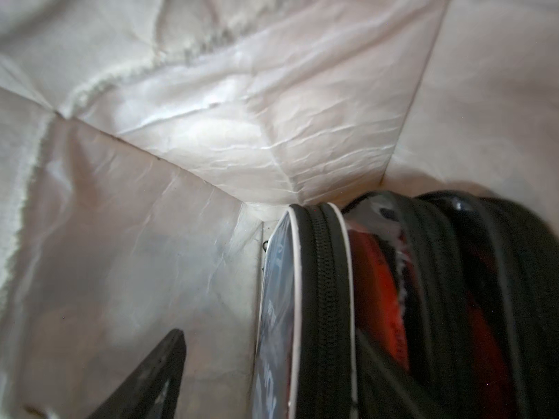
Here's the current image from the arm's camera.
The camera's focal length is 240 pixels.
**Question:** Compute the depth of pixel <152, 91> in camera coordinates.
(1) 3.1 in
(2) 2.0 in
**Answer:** 1

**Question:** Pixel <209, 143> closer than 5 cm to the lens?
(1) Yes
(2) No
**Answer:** 2

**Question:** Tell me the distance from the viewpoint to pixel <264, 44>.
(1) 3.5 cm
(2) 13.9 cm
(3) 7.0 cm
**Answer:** 3

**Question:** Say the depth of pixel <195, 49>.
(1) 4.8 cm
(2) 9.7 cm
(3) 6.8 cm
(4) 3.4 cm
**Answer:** 3

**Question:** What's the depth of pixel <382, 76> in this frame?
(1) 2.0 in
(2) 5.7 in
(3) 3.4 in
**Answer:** 3

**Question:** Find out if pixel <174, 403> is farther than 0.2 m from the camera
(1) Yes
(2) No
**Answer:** 2

